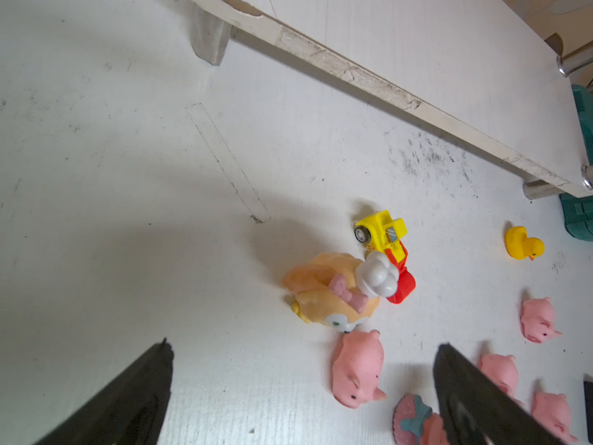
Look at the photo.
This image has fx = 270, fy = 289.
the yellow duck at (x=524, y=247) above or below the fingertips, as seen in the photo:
above
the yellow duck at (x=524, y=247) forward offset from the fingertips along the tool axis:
0.208 m
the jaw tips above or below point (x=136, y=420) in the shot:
above
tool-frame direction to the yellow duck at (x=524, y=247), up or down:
down
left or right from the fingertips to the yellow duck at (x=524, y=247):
right
